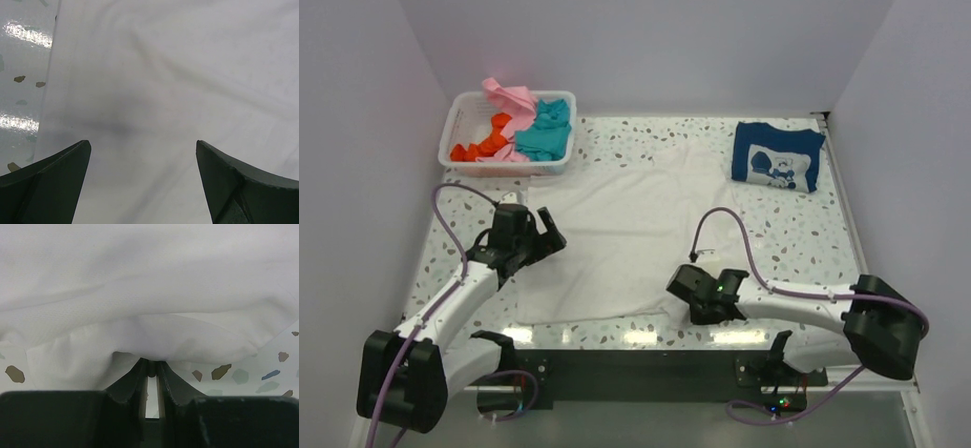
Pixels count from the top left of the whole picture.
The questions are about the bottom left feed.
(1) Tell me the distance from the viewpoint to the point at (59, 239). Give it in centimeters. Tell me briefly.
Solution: Approximately 10.6 centimetres.
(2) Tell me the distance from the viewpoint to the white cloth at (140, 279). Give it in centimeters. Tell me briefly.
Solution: Approximately 12.3 centimetres.
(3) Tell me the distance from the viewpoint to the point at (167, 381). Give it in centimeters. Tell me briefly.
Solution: Approximately 9.2 centimetres.
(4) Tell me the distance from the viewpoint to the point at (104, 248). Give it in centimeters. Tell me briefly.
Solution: Approximately 10.9 centimetres.
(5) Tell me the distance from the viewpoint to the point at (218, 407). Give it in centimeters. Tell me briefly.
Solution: Approximately 3.2 centimetres.
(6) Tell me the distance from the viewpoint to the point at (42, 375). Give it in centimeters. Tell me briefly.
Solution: Approximately 14.6 centimetres.
